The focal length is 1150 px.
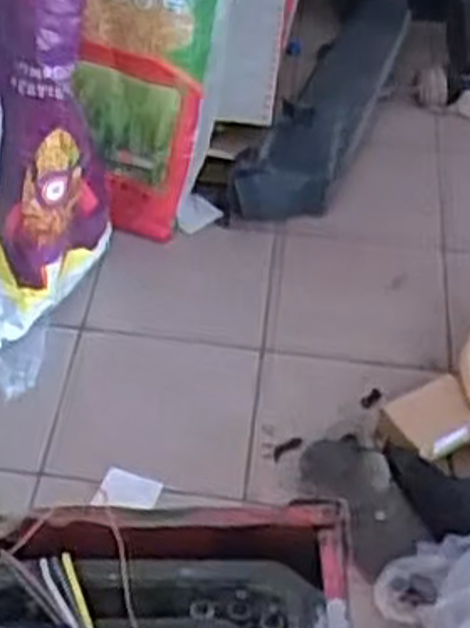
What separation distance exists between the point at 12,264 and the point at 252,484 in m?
0.491

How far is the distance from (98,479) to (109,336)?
0.259m

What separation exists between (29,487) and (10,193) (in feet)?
1.396

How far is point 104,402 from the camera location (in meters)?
1.768

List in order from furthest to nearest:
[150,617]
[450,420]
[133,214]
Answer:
[133,214] → [450,420] → [150,617]

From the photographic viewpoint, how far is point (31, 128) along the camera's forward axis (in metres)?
1.540

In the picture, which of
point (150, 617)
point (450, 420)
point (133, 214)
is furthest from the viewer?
point (133, 214)

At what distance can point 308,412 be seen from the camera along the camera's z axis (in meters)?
1.789

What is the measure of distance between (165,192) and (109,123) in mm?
160

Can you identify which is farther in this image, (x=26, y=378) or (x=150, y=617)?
(x=26, y=378)

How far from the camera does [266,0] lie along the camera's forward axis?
227.1cm

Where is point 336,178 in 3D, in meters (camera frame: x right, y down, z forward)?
(0.182, -0.243, 2.068)

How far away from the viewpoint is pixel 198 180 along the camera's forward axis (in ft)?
6.897

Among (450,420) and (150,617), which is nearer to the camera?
(150,617)

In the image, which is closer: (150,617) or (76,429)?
(150,617)

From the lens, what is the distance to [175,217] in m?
2.036

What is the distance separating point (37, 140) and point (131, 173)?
43.2 cm

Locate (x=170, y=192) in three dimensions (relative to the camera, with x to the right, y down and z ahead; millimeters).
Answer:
(-114, -214, 2008)

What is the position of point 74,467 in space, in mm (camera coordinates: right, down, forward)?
(-237, 225, 1699)

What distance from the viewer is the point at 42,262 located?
1715mm

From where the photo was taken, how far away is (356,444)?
1.707 m

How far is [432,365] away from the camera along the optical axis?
1.950 meters

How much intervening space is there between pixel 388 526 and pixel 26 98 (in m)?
0.753
